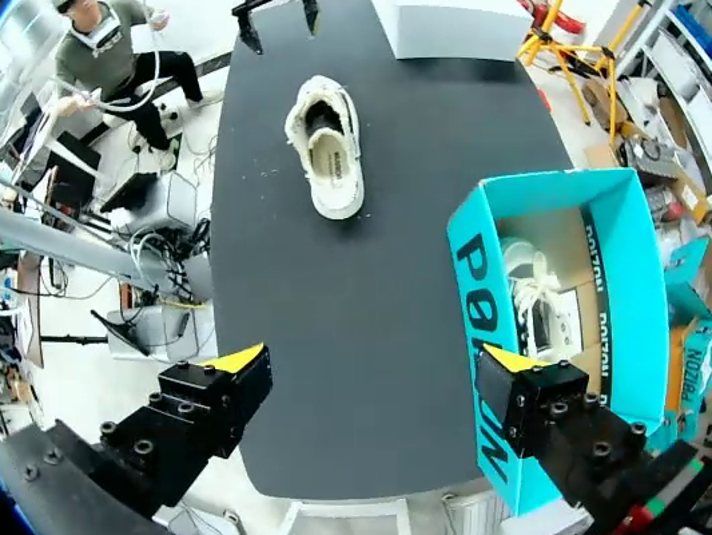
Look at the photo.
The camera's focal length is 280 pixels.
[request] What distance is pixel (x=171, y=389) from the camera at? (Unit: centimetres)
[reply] Close to 6.9 centimetres.
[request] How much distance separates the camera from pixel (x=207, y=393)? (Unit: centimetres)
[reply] Estimated at 6.6 centimetres.
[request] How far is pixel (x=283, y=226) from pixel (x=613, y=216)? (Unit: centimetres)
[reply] About 53.4 centimetres.
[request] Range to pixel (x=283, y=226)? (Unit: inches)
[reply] Looks like 16.7 inches.
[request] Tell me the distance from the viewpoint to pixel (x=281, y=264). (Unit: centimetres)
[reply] It's roughly 41.6 centimetres from the lens.
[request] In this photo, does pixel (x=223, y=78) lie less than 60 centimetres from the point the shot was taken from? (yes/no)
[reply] no
